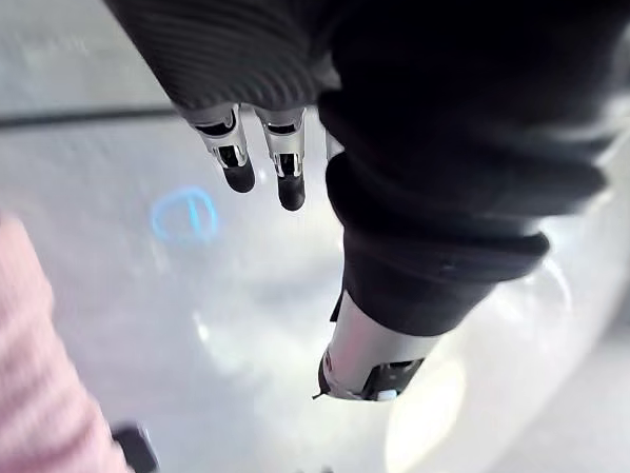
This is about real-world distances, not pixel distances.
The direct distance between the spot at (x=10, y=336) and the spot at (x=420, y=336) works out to 166 mm.
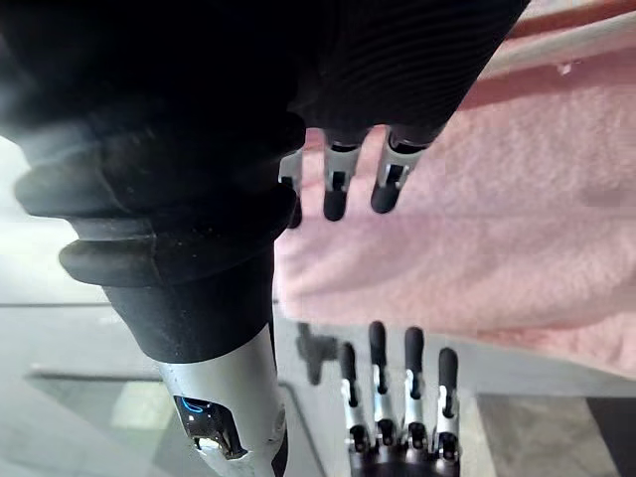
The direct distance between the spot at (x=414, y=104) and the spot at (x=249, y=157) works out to 59 mm.
